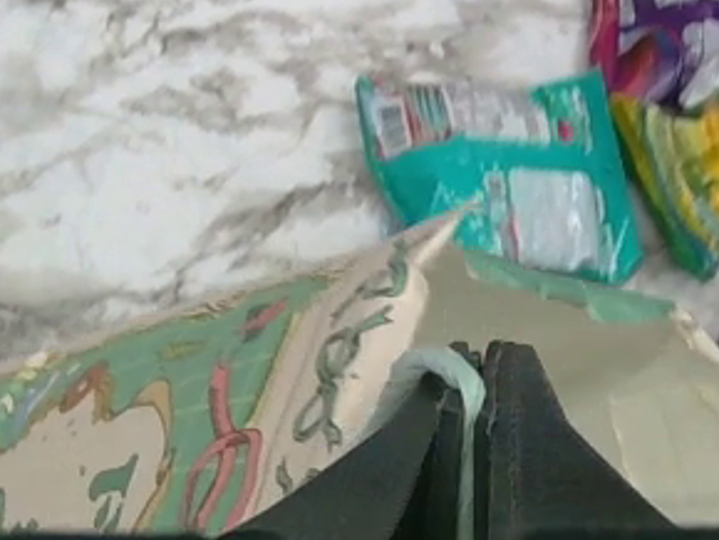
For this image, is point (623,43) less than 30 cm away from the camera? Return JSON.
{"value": false}

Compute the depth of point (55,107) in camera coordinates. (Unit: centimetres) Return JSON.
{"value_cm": 57.1}

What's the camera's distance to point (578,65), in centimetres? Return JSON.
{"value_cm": 62.6}

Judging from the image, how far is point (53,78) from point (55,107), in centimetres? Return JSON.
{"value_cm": 1.9}

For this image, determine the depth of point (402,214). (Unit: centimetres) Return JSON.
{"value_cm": 54.4}

